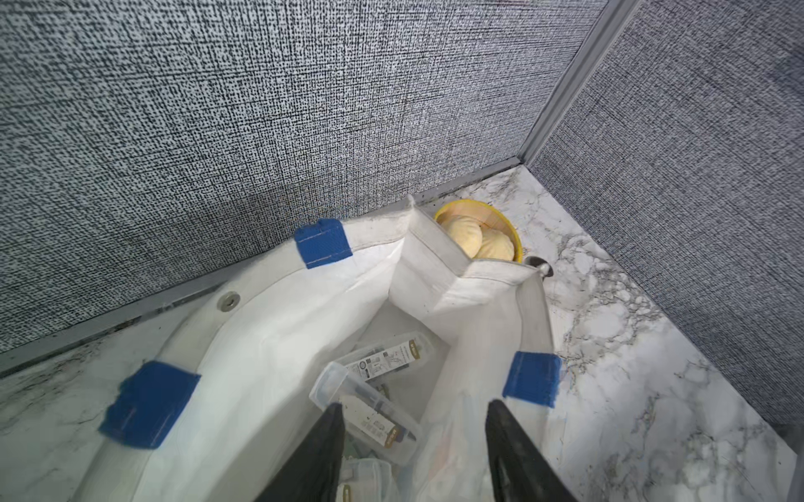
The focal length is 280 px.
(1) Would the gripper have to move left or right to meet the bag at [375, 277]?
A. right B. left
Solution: B
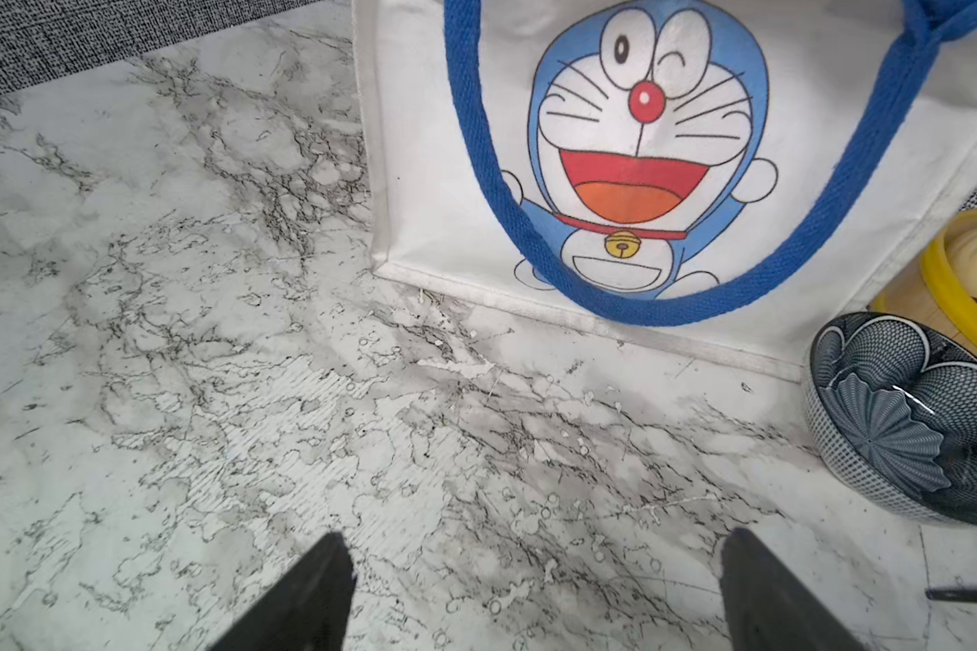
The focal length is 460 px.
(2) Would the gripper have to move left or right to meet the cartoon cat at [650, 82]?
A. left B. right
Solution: B
